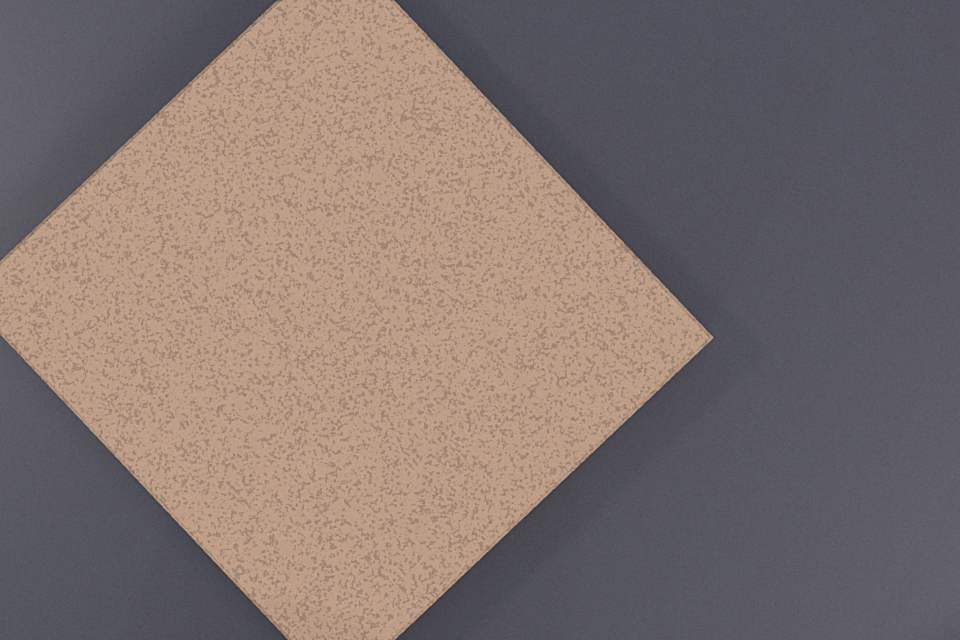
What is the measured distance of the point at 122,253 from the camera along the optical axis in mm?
439

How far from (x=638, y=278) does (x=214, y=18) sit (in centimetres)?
11.1

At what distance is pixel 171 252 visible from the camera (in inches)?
17.30

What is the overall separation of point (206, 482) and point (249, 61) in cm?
8.9

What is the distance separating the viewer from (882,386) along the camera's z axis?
46.1 centimetres

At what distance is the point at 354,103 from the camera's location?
44.0 cm

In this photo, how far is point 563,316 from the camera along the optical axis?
0.44 metres

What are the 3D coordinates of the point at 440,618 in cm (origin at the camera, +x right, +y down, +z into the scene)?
(-0.9, 6.6, 46.0)

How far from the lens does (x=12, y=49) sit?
462 mm

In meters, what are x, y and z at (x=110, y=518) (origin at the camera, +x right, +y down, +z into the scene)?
(-0.081, 0.044, 0.461)

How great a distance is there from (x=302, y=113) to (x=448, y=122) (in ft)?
0.10

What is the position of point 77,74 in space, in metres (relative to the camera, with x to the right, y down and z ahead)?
(-0.089, -0.054, 0.462)

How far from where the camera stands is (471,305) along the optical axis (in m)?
0.44

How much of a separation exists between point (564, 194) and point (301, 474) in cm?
8.0

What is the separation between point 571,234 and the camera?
0.44 m

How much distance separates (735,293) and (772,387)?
0.87 inches

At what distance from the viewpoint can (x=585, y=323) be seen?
0.44m
